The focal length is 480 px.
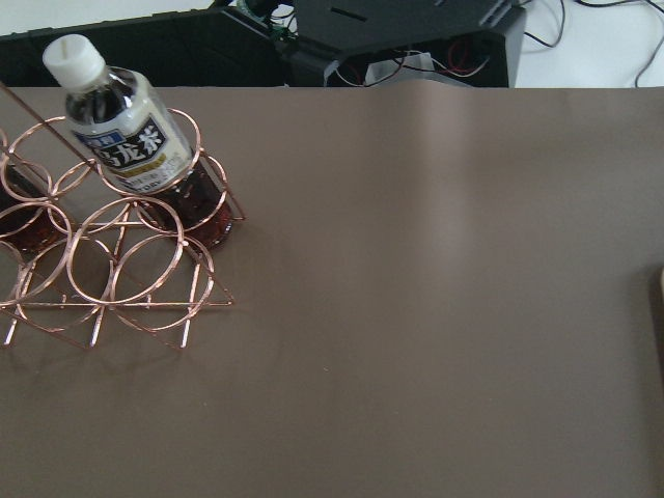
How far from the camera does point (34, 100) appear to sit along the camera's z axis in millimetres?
592

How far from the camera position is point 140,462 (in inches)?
15.09

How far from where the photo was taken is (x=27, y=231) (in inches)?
19.12

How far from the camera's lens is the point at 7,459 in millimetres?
397

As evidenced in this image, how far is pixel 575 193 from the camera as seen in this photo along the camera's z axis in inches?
17.53

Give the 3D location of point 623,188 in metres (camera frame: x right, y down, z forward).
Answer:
(0.266, -0.058, 0.441)

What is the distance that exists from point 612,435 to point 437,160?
0.28 m

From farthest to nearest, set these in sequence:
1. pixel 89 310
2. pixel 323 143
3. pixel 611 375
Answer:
pixel 323 143
pixel 89 310
pixel 611 375

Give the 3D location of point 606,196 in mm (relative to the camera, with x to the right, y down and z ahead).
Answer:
(250, -50, 440)

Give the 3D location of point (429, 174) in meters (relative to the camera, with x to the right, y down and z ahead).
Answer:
(0.095, -0.075, 0.473)

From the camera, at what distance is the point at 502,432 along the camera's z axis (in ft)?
1.19

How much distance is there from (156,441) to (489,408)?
26.5cm

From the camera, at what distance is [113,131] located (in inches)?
13.61

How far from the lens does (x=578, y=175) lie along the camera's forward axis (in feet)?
1.49

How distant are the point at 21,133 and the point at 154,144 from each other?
1.020 ft

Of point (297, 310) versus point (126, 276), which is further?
point (126, 276)

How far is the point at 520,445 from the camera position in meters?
0.36

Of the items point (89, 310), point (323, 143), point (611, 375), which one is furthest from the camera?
point (323, 143)

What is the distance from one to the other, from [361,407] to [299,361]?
0.209 feet

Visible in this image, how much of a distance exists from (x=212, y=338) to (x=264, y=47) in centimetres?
37.6

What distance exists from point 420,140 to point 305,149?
0.12 meters

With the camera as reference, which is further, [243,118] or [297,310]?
[243,118]
